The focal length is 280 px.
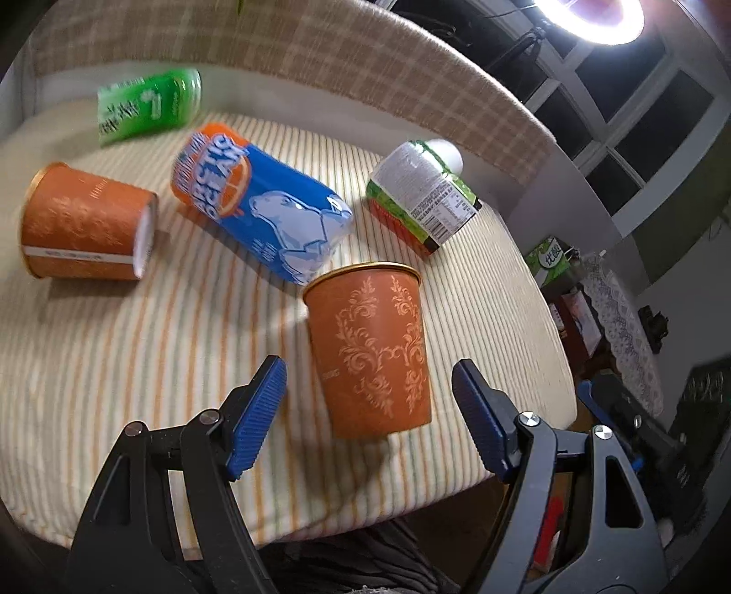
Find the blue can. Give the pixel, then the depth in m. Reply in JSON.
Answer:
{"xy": [265, 215], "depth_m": 0.149}

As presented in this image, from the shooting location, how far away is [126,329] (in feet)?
0.388

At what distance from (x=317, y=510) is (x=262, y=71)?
42.3cm

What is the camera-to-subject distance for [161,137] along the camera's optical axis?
0.202 m

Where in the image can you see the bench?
[114,366]

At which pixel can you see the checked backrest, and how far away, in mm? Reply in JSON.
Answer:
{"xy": [320, 60], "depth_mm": 254}

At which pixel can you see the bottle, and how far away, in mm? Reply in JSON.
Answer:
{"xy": [423, 194], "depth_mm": 241}

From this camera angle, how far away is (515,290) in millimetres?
358

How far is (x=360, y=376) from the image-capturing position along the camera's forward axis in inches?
4.97

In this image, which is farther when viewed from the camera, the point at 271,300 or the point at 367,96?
the point at 367,96

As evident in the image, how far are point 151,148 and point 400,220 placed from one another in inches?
10.44

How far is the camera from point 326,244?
15.9 cm

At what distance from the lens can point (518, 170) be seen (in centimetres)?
45.4

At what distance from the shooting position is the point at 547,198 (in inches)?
21.79

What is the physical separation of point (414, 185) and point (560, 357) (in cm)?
32.1

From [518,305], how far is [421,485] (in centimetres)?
27.6

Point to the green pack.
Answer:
(149,108)

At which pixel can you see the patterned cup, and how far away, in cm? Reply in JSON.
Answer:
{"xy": [373, 347], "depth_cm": 12.8}

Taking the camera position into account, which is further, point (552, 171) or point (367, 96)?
point (552, 171)

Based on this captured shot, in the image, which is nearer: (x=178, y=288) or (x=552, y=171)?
(x=178, y=288)

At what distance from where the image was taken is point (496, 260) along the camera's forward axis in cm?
37.6

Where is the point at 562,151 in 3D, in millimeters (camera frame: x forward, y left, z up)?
(423, -403, 283)

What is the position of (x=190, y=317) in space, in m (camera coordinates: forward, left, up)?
(0.145, 0.106, -0.017)
